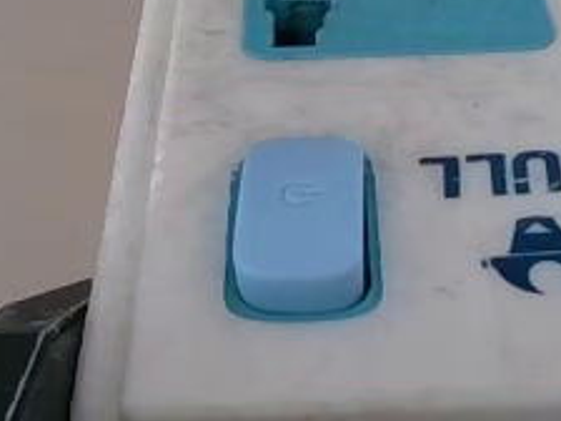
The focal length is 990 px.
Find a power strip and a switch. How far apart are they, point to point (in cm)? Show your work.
Power strip: at (432, 309), depth ~ 7.7 cm
Switch: at (299, 246), depth ~ 7.9 cm
Gap across the image ~ 1.1 cm
Depth gap = 7.9 - 7.7 = 0.2 cm
Distance = sqrt(gap across the image**2 + depth gap**2) = sqrt(1.1**2 + 0.2**2) = 1.1 cm
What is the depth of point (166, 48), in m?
0.10
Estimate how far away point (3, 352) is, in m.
0.07
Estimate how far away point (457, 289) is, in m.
0.08
